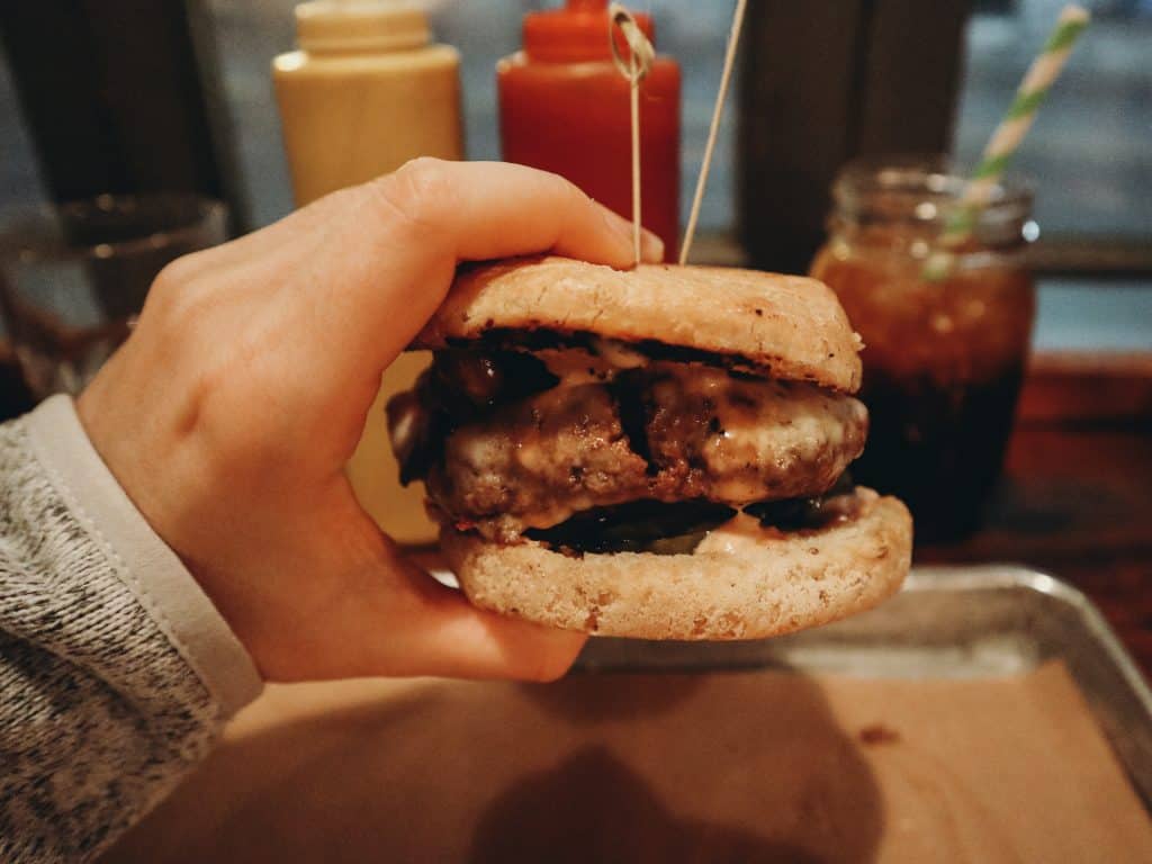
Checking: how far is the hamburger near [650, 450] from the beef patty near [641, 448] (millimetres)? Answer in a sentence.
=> It's about 2 mm.
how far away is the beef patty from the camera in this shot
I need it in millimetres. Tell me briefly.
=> About 277 mm from the camera.
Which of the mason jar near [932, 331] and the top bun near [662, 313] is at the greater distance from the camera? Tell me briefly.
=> Probably the mason jar.
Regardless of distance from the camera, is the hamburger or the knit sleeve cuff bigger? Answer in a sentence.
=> The hamburger is bigger in reality.
